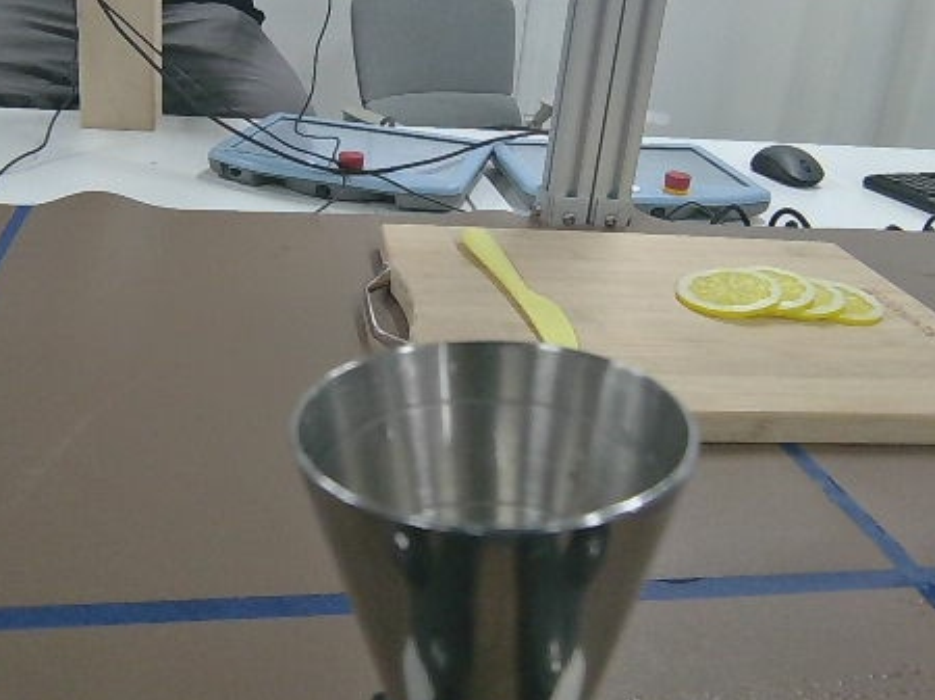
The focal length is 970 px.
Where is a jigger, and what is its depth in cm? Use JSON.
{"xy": [493, 480], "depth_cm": 14.5}
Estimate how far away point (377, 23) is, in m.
2.074
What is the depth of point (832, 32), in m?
2.745
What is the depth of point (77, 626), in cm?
31.2
